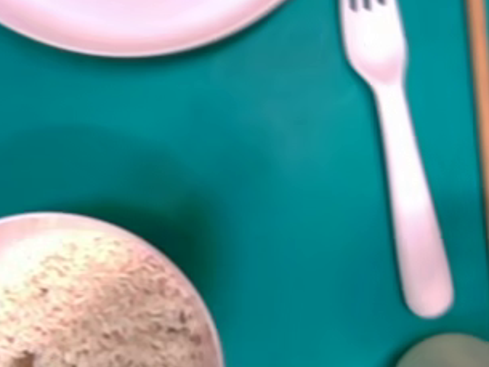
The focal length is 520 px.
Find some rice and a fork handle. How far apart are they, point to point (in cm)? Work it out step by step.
Rice: at (84, 302), depth ≈ 22.0 cm
Fork handle: at (425, 278), depth ≈ 23.6 cm
Offset in the image plane ≈ 14.9 cm
Depth offset = 23.6 - 22.0 = 1.6 cm
Straight-line distance = √(offset in the image plane² + depth offset²) = √(14.9² + 1.6²) = 15.0 cm
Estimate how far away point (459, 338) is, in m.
0.232
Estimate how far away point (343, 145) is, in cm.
23.3
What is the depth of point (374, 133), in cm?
23.4
